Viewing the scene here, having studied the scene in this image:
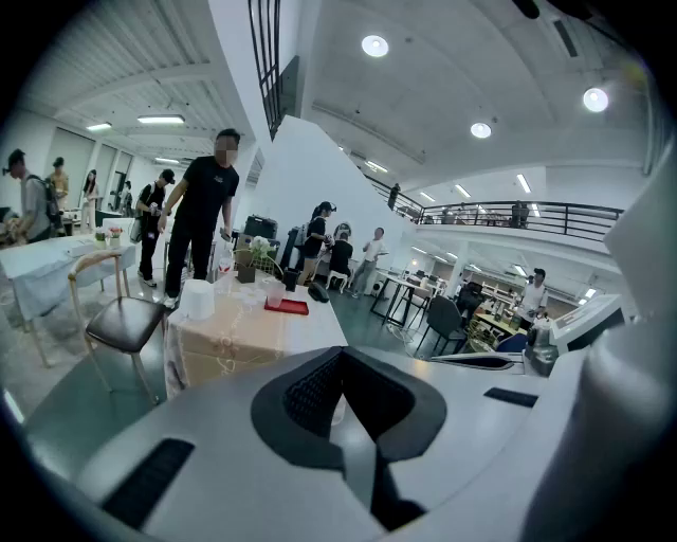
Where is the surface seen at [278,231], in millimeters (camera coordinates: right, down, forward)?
(-1303, -817, 3227)

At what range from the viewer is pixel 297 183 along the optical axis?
318.7 centimetres

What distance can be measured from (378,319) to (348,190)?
298.3 centimetres

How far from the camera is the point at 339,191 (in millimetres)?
3536

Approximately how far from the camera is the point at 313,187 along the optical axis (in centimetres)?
331.7

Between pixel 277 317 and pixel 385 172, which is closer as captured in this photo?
pixel 277 317

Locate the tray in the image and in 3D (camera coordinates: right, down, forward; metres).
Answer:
(288, 308), at (-0.232, 0.176, 0.688)

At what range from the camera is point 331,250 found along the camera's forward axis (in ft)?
11.461

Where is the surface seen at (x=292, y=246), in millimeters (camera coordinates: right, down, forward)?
(-904, -448, 2955)

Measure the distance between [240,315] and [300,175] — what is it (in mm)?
3513

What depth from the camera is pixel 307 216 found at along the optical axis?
3.398 metres

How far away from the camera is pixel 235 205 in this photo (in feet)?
7.762

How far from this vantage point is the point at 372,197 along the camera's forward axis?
3874 mm

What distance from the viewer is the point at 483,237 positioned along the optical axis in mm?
3451

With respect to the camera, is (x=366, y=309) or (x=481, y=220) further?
(x=481, y=220)

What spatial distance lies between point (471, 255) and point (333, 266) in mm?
4399

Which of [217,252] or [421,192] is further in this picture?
[421,192]

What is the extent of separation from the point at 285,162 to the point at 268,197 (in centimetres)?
87.6
